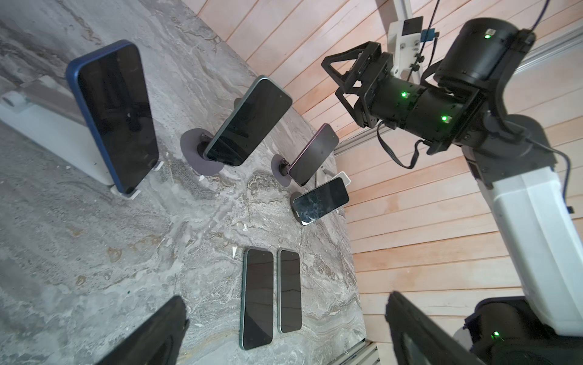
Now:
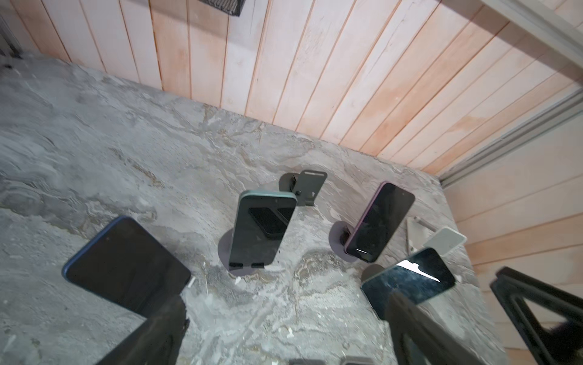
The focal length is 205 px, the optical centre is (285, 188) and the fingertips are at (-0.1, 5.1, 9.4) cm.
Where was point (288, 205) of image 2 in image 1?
[284, 104]
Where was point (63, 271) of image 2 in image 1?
[74, 75]
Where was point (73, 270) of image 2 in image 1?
[84, 76]
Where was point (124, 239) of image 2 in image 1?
[123, 76]
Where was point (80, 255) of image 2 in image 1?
[90, 60]
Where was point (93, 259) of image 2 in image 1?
[100, 76]
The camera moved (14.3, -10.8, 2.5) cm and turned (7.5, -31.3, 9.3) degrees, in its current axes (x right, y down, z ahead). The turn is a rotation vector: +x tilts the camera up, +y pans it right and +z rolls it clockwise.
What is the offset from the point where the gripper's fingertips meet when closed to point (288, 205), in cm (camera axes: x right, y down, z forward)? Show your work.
In image 1: (284, 104)
Lens distortion: small
Without the rotation = (284, 104) rotated by (-7.5, 31.3, -9.3) degrees = (391, 117)
Disparity in x = 391 − 288 = 103 px
Pixels from centre = 391 − 285 = 106 px
Depth = (focal length × move right − pixels from centre × move ahead) ÷ disparity = (205 × 14.3 − 106 × 2.5) ÷ 103 = (2931.5 − 265) ÷ 103 = 2666.5 ÷ 103 = 25.9 cm
Right of the camera = (x − centre x) × depth ÷ focal length = (288 − 285) × 25.9 ÷ 205 = 0.4 cm
Down from the camera = (y − centre y) × depth ÷ focal length = (205 − 188) × 25.9 ÷ 205 = 2.1 cm
From the fingertips = (right, down, depth) − fingertips = (0.4, 2.1, 25.9) − (-0.1, 5.1, 9.4) = (0.5, -3.0, 16.5) cm
Is that point where the fingertips would close? no
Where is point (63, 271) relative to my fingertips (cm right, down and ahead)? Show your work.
In image 1: (74, 75)
Lens distortion: small
Without the rotation = (74, 75) rotated by (-7.5, 31.3, -9.3) degrees = (228, 151)
Disparity in x = 228 − 63 = 165 px
Pixels from centre = 228 − 285 = -57 px
Depth = (focal length × move right − pixels from centre × move ahead) ÷ disparity = (205 × 14.3 − (-57) × 2.5) ÷ 165 = (2931.5 − (-142.5)) ÷ 165 = 3074 ÷ 165 = 18.6 cm
Right of the camera ≈ -20.2 cm
Down from the camera ≈ 7.0 cm
From the fingertips = (right, down, depth) − fingertips = (-20.2, 7.0, 18.6) − (-0.1, 5.1, 9.4) = (-20.1, 1.9, 9.2) cm
Is that point where the fingertips would close? no
